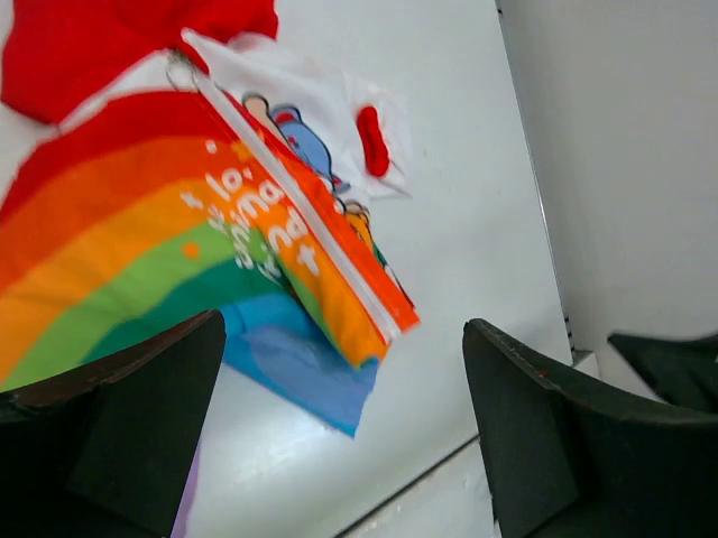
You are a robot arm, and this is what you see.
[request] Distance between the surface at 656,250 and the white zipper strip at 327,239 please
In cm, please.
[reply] 63.8 centimetres
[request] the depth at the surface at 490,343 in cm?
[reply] 11.7 centimetres
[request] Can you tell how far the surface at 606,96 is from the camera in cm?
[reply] 76.1 centimetres
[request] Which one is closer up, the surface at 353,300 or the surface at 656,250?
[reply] the surface at 353,300
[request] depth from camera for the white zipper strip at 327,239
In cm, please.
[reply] 40.8 centimetres
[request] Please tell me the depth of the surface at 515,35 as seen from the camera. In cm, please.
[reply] 82.6 centimetres
